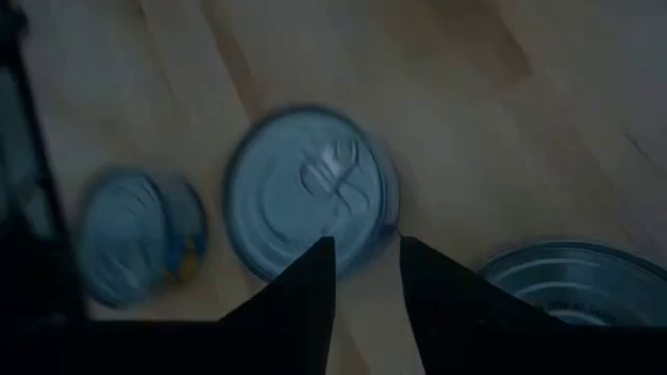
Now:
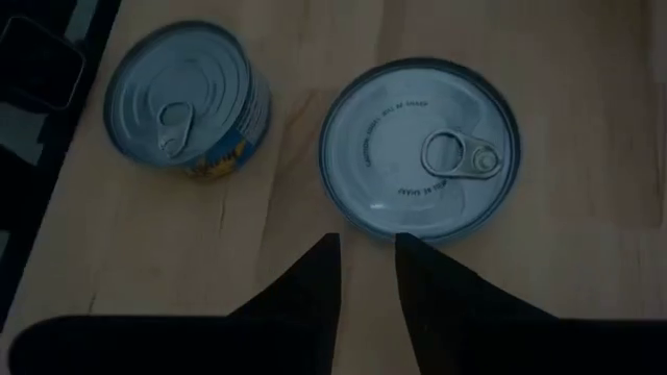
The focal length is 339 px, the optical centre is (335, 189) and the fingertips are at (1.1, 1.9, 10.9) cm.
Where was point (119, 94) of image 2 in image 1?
[85, 265]
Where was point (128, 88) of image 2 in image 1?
[88, 255]
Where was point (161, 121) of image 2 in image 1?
[122, 265]
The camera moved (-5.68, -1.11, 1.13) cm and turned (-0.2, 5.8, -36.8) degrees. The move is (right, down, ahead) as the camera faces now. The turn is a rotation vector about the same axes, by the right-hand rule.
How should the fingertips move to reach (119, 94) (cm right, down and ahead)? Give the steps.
In image 1: (85, 265)
Lens distortion: small
With the camera's turn undone = (85, 265) rotated by (0.2, -5.8, 36.8) degrees = (34, 80)
Shift in x = 34 - 119 = -85 px
Pixels from centre = 34 - 335 = -301 px
Depth = (focal length * move right - pixels from centre * move ahead) / shift = (339 * (-5.68) - (-301) * 1.13) / (-85) = (-1925.52 - (-340.13)) / (-85) = -1585.39 / (-85) = 18.7 cm
Right of the camera ≈ -12.1 cm
Down from the camera ≈ -5.3 cm
From the fingertips = (right, down, depth) - fingertips = (-12.1, -5.3, 18.7) - (1.1, 1.9, 10.9) = (-13.2, -7.2, 7.8) cm
Between the fingers? no
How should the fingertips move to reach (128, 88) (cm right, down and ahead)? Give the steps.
In image 1: (88, 255)
Lens distortion: small
With the camera's turn undone = (88, 255) rotated by (0.2, -5.8, 36.8) degrees = (44, 73)
Shift in x = 44 - 128 = -84 px
Pixels from centre = 44 - 335 = -291 px
Depth = (focal length * move right - pixels from centre * move ahead) / shift = (339 * (-5.68) - (-291) * 1.13) / (-84) = (-1925.52 - (-328.83)) / (-84) = -1596.69 / (-84) = 19.0 cm
Right of the camera ≈ -11.7 cm
Down from the camera ≈ -5.8 cm
From the fingertips = (right, down, depth) - fingertips = (-11.7, -5.8, 19.0) - (1.1, 1.9, 10.9) = (-12.8, -7.7, 8.1) cm
Between the fingers? no
